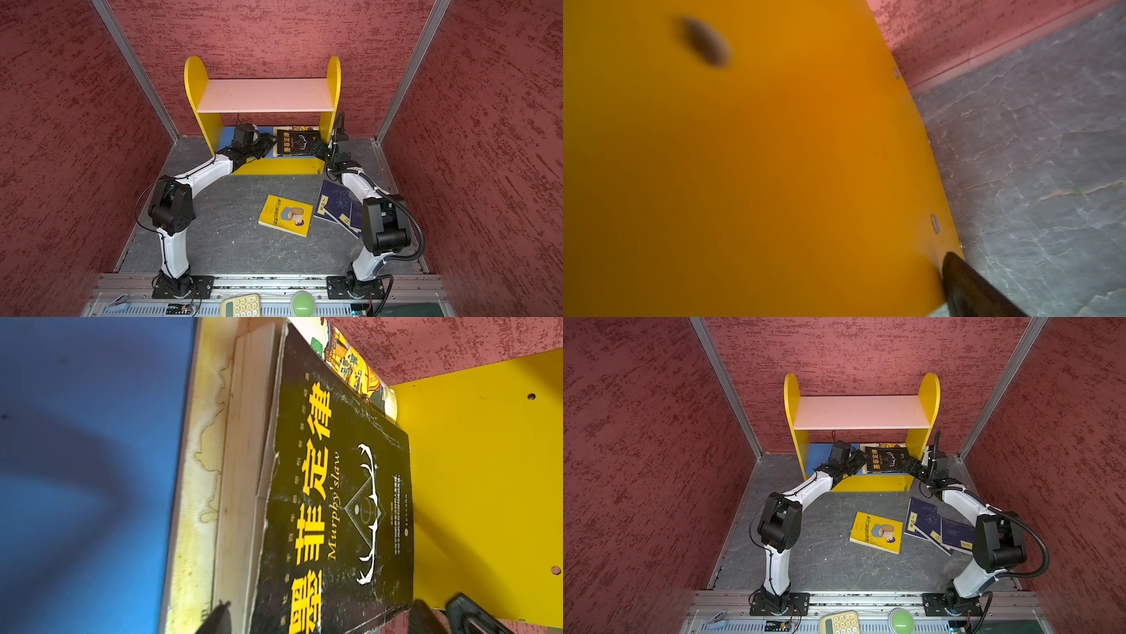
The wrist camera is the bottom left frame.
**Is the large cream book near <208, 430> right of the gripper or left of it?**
left

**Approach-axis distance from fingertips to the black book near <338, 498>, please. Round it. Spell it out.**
eight centimetres

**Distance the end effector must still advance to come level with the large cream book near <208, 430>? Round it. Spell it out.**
six centimetres

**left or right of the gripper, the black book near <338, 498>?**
right

